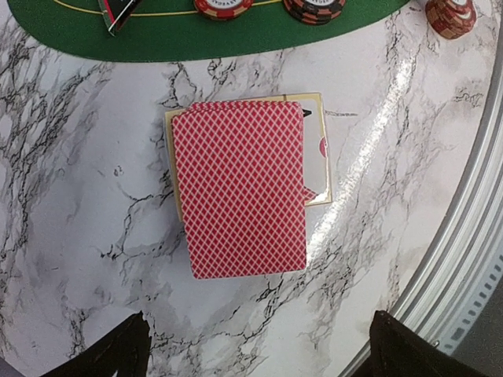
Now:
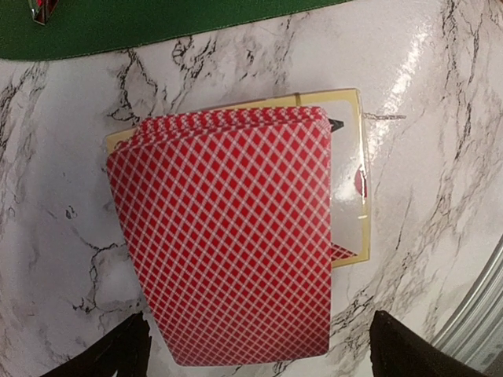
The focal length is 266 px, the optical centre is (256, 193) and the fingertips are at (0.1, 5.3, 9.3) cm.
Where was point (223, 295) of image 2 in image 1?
[237, 220]
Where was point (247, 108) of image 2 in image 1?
[255, 101]
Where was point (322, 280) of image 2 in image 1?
[299, 211]
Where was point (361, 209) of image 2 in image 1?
[324, 165]
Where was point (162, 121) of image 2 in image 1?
[205, 104]
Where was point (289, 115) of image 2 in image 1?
[279, 104]
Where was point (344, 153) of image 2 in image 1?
[312, 130]
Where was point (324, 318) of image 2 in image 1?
[301, 242]
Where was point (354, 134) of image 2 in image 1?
[318, 119]
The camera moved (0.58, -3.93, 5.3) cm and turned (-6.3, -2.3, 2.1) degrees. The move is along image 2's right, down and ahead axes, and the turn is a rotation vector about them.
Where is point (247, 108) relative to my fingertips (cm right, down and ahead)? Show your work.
Match in image 1: (255, 101)
Lens distortion: too large to triangulate
Depth by eye ≈ 8.1 cm
Right of the camera = (x - centre x) × depth / focal length = (247 - 256) × 8.1 / 266 = -0.3 cm
Down from the camera = (y - centre y) × depth / focal length = (108 - 193) × 8.1 / 266 = -2.6 cm
From the fingertips = (right, down, depth) - fingertips = (-0.3, -2.6, 8.1) - (0.1, 5.3, 9.3) = (-0.4, -7.9, -1.2) cm
Between the fingers? no
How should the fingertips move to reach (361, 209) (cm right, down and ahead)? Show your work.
Match in image 1: (324, 165)
Lens distortion: small
With the camera's turn undone = (324, 165) rotated by (6.3, 2.3, -2.1) degrees = (335, 132)
Parallax in y = 132 - 209 = -77 px
Pixels from centre = 132 - 193 = -61 px
Depth = (focal length × move down - pixels from centre × move ahead) / parallax = (266 × (-3.93) - (-61) × 5.3) / (-77) = (-1045.38 - (-323.3)) / (-77) = -722.08 / (-77) = 9.4 cm
Right of the camera ≈ 3.9 cm
Down from the camera ≈ 0.6 cm
From the fingertips = (right, down, depth) - fingertips = (3.9, 0.6, 9.4) - (0.1, 5.3, 9.3) = (3.8, -4.7, 0.1) cm
Between the fingers? no
